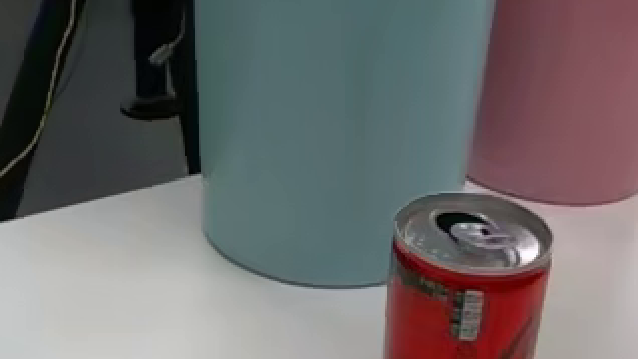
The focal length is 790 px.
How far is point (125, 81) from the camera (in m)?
3.16
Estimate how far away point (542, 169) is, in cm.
50.1
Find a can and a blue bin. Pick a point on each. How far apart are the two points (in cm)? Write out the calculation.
Can: at (466, 297), depth ≈ 24.0 cm
Blue bin: at (346, 3), depth ≈ 33.5 cm
Difference in the image plane ≈ 11.9 cm
Depth difference = 33.5 − 24.0 = 9.5 cm
Straight-line distance = √(difference in the image plane² + depth difference²) = √(11.9² + 9.5²) = 15.2 cm
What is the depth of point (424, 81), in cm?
36.3
